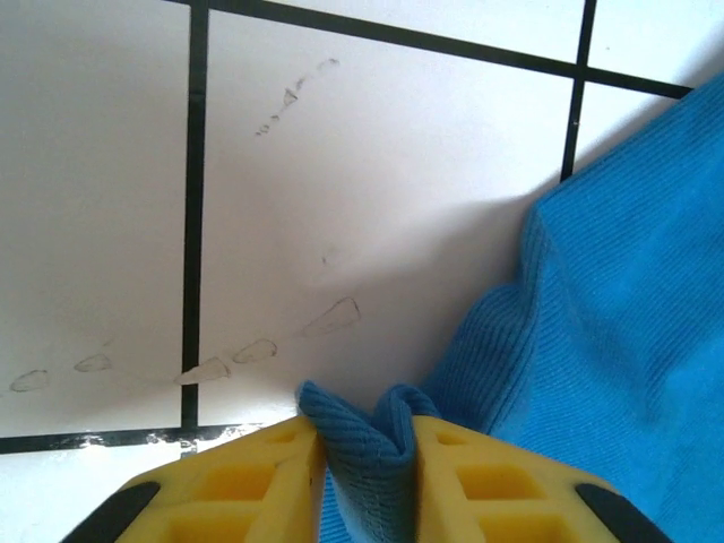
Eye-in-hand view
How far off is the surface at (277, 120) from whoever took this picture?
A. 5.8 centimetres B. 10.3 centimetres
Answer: B. 10.3 centimetres
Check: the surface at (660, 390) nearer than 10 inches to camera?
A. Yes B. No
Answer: A. Yes
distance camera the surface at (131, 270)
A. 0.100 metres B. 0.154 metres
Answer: A. 0.100 metres
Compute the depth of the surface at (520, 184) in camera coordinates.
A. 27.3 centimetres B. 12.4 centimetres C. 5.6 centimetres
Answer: B. 12.4 centimetres
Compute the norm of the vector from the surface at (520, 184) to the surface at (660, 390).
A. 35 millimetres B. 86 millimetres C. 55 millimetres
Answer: B. 86 millimetres
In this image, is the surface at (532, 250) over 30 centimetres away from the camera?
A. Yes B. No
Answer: B. No
